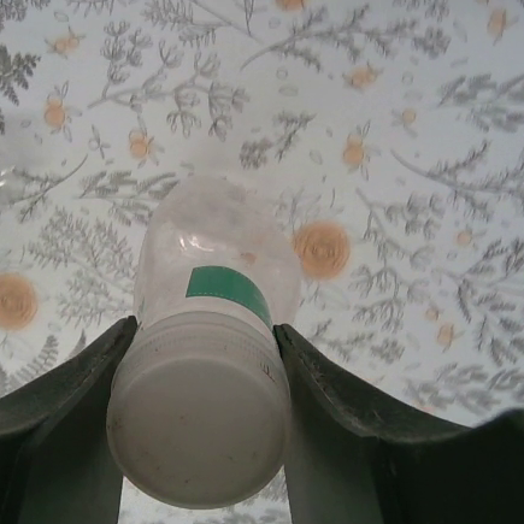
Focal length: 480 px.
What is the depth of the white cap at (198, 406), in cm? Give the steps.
Actual size ≈ 4.6 cm
Opposite edges: (198, 312), (198, 507)
Size in the image = 507 - 312 = 195 px
Depth = focal length × actual size / size in the image = 480 × 4.6 / 195 = 11.3 cm
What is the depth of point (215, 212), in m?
0.308
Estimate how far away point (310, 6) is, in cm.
29.2
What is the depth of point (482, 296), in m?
0.322
